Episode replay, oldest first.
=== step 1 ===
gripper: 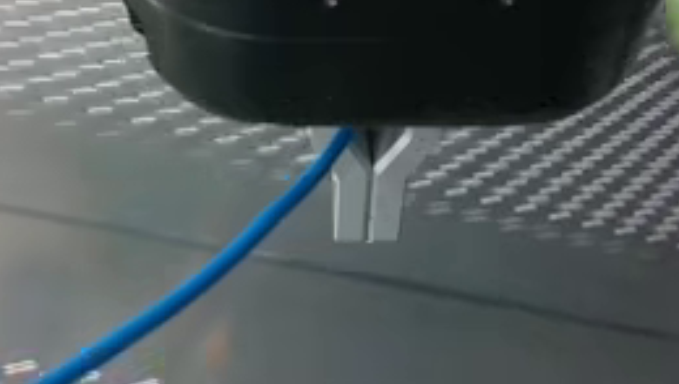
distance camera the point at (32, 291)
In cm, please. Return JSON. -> {"value_cm": 27}
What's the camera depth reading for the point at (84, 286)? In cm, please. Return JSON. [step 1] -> {"value_cm": 28}
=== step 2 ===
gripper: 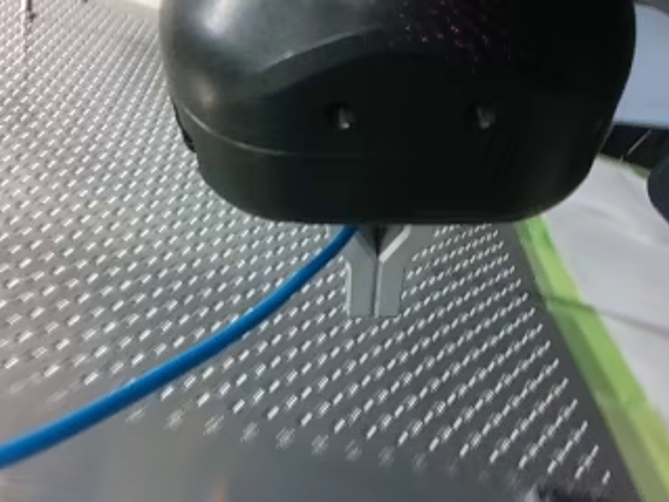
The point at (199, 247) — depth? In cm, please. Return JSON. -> {"value_cm": 46}
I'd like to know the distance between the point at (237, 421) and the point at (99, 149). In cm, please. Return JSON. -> {"value_cm": 29}
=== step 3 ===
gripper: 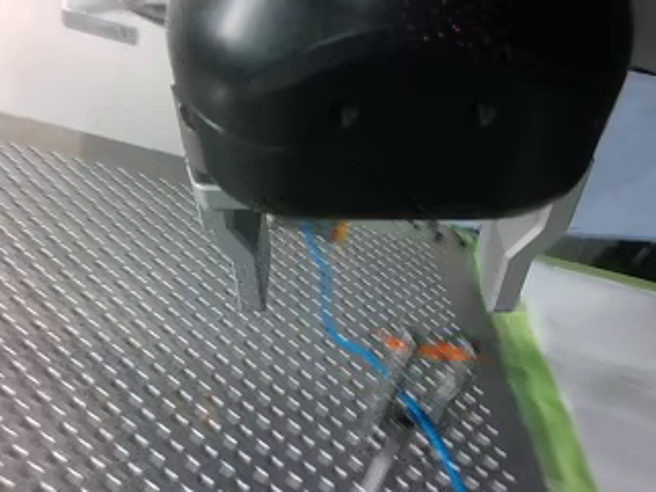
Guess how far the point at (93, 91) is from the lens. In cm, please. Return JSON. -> {"value_cm": 108}
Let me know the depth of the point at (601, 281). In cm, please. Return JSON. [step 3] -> {"value_cm": 73}
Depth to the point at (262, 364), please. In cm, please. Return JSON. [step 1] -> {"value_cm": 28}
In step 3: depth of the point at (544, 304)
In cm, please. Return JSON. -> {"value_cm": 64}
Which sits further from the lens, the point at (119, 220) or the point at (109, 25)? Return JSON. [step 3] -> {"value": "point at (109, 25)"}
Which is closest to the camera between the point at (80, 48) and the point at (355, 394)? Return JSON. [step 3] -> {"value": "point at (355, 394)"}
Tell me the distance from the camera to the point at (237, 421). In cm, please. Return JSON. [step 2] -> {"value_cm": 34}
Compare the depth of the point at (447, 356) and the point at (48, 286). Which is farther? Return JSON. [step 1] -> {"value": "point at (447, 356)"}
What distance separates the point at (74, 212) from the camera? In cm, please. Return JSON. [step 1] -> {"value_cm": 31}
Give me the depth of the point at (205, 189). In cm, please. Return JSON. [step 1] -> {"value_cm": 34}
